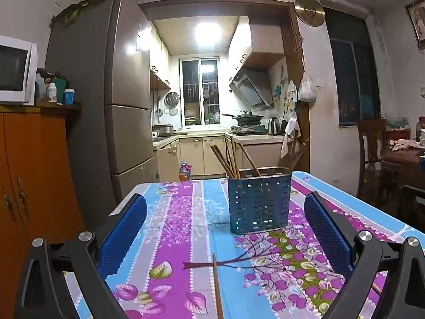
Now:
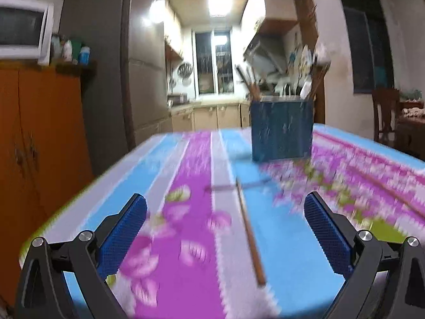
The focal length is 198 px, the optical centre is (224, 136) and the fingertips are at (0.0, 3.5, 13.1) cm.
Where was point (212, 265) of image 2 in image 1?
out of view
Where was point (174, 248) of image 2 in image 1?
out of view
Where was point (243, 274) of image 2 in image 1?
out of view
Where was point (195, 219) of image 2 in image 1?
[176, 296]
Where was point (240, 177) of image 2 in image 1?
[217, 251]
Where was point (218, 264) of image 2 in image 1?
out of view
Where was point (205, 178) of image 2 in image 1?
[185, 248]
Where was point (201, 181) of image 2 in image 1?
[182, 252]
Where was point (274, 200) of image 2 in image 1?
[246, 281]
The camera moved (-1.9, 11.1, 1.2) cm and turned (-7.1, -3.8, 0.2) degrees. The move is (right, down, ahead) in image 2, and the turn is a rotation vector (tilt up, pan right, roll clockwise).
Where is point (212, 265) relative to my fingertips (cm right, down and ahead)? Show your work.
Match in image 1: out of view, so can't triangulate
Estimated depth ≈ 16.3 cm
Right of the camera ≈ -1.2 cm
Down from the camera ≈ 12.6 cm
Offset = (right, down, depth) - fingertips = (-1.2, 12.6, 16.3) - (0.0, 3.5, 13.1) = (-1.2, 9.1, 3.2) cm
Between the fingers? no
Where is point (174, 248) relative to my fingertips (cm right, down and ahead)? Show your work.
Match in image 1: out of view, so can't triangulate
Estimated depth ≈ 18.7 cm
Right of the camera ≈ -5.4 cm
Down from the camera ≈ 12.3 cm
Offset = (right, down, depth) - fingertips = (-5.4, 12.3, 18.7) - (0.0, 3.5, 13.1) = (-5.4, 8.8, 5.6) cm
Between the fingers? no
